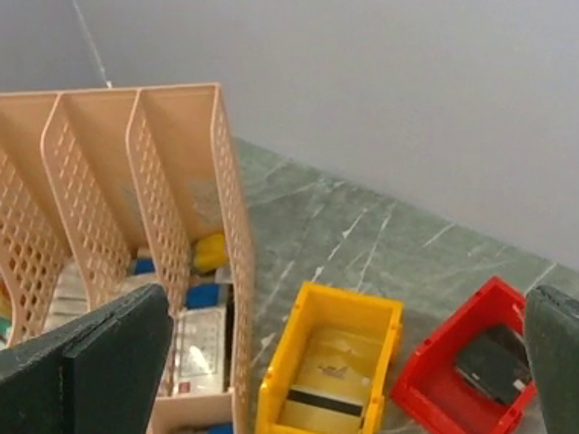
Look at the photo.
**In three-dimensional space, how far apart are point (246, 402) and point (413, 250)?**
Around 305 mm.

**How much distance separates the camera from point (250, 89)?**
Around 905 mm.

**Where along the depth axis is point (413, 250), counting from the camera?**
Around 812 mm.

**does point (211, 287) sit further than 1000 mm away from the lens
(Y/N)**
N.

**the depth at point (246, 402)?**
Around 669 mm.

